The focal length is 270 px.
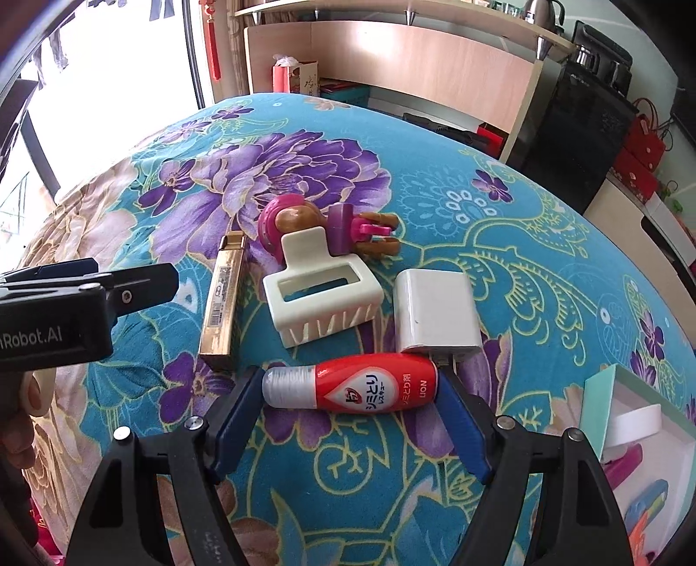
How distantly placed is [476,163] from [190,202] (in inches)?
11.07

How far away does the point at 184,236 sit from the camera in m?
0.171

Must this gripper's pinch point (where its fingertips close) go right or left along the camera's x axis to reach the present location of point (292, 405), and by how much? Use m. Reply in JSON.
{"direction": "left", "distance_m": 0.025}

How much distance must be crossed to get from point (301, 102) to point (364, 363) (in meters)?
0.391

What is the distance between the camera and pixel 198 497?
0.043 meters

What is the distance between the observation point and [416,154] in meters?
0.233

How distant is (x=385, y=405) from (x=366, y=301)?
0.154 ft

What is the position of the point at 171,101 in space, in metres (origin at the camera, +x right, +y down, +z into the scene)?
(-1.171, -1.318, 1.112)

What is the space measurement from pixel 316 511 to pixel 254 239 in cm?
16.4

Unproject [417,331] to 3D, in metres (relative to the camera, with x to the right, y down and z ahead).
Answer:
(0.031, 0.014, 0.115)

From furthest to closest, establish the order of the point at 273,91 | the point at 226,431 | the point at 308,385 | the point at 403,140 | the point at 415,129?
1. the point at 273,91
2. the point at 415,129
3. the point at 403,140
4. the point at 308,385
5. the point at 226,431

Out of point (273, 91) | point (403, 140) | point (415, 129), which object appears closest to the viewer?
point (403, 140)

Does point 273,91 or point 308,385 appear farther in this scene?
point 273,91

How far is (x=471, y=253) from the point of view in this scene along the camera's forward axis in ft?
0.562

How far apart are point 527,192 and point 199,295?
303 mm

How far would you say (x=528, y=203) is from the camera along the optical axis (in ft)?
0.666

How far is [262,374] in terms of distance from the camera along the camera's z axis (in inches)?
4.35

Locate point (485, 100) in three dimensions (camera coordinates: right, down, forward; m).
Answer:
(0.630, -0.903, 0.840)

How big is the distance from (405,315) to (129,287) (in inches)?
4.76

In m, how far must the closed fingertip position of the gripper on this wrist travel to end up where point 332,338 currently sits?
0.020

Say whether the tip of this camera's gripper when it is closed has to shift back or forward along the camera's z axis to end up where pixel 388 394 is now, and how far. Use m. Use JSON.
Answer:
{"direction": "back", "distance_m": 0.024}

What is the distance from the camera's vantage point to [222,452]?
64 millimetres

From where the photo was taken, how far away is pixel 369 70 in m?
1.022

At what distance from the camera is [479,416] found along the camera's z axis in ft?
0.247

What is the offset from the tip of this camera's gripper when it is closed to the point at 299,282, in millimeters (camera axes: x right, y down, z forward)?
(-24, -45, 1)

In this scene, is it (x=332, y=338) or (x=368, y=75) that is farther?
(x=368, y=75)

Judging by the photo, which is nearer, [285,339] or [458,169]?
[285,339]
